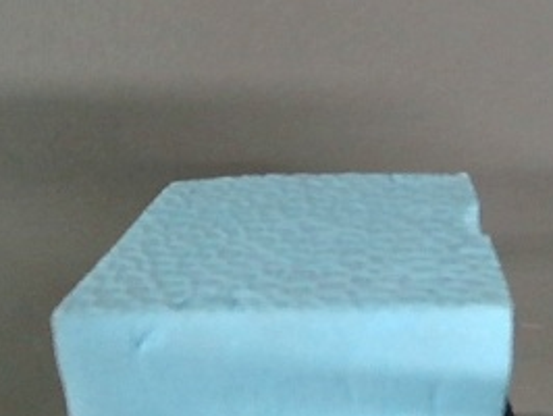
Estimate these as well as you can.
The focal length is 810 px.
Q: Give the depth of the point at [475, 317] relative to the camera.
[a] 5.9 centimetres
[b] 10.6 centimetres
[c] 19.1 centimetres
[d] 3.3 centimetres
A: [b]
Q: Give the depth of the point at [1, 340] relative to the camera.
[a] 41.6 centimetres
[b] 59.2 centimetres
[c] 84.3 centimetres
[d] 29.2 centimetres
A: [d]
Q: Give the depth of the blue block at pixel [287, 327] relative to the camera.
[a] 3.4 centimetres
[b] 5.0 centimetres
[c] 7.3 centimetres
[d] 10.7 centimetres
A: [d]
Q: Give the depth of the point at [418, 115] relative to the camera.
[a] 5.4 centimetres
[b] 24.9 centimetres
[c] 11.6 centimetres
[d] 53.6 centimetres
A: [b]
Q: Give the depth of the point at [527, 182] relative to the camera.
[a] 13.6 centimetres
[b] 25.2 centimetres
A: [b]
